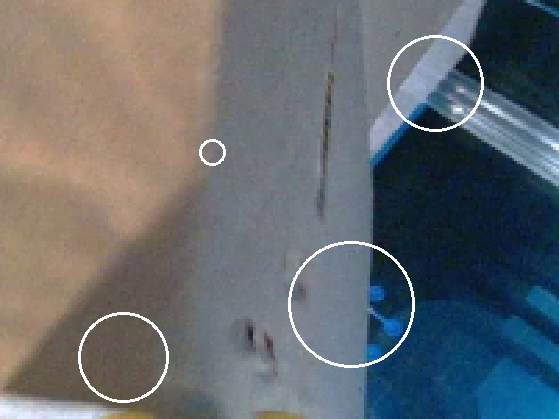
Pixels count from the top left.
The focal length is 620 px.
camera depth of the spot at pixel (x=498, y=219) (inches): 29
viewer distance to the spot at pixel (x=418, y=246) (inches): 29
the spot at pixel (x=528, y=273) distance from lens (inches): 28
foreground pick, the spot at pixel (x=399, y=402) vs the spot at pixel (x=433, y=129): spot at pixel (x=399, y=402)
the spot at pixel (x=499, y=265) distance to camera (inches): 28
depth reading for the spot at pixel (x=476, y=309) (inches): 28
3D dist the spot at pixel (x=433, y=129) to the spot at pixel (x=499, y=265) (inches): 7
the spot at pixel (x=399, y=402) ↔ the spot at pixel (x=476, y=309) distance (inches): 5
